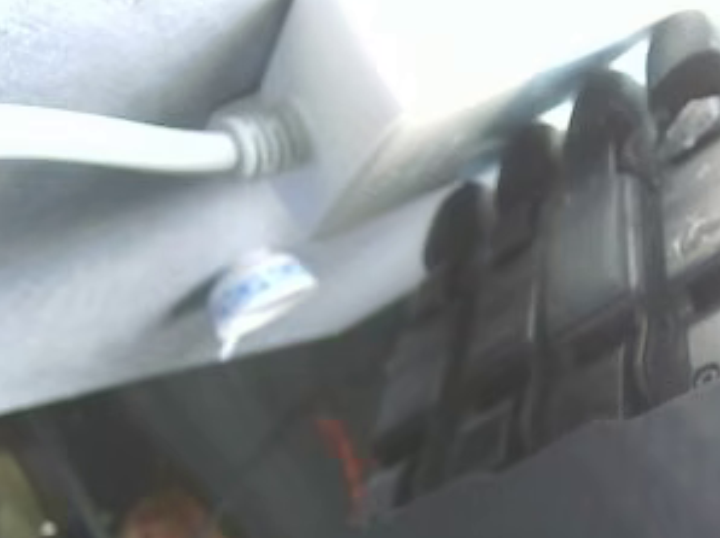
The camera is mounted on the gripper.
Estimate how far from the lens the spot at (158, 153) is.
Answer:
131 mm.
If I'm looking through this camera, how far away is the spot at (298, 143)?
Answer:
150 mm.
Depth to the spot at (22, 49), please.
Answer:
117 mm.
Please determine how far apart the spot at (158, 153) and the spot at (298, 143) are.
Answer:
28 mm.
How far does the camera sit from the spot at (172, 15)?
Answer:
128 mm.
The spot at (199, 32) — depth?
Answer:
136 mm.
